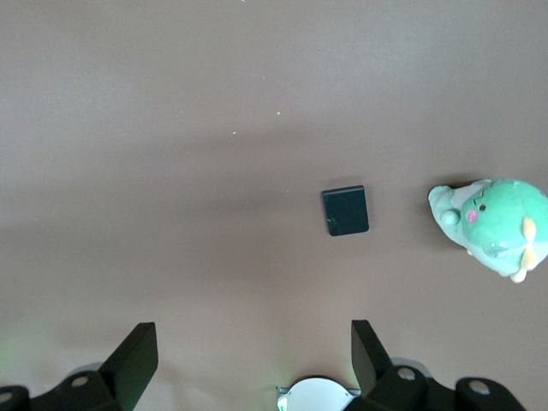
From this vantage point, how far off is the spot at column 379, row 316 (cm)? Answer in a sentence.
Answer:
From where the picture was taken, the spot at column 379, row 316 is about 65.6 centimeters away.
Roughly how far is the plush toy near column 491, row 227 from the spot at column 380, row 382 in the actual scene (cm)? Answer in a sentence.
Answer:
Measured point to point, the plush toy near column 491, row 227 and the spot at column 380, row 382 are 38.1 centimeters apart.
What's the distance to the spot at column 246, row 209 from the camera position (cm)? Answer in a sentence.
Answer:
Looking through the camera, the spot at column 246, row 209 is about 61.8 centimeters away.
